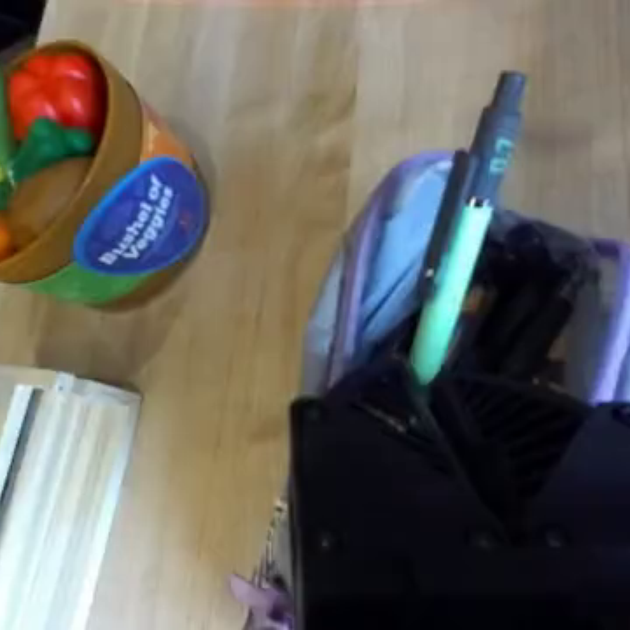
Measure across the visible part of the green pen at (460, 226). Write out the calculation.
Real size ≈ 1.3 cm
Edge pixels: (440, 220), (485, 234)
Size in pixels = √((485 - 440)² + (234 - 220)²) = 47 px
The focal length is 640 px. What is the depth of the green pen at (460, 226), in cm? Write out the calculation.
Distance from the camera = focal length × real size / size in pixels = 640 × 1.3 / 47 = 17.7 cm
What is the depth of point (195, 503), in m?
0.335
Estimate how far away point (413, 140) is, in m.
0.349
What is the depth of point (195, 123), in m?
0.438
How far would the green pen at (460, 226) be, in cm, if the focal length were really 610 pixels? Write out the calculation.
Distance from the camera = focal length × real size / size in pixels = 610 × 1.3 / 47 = 16.9 cm
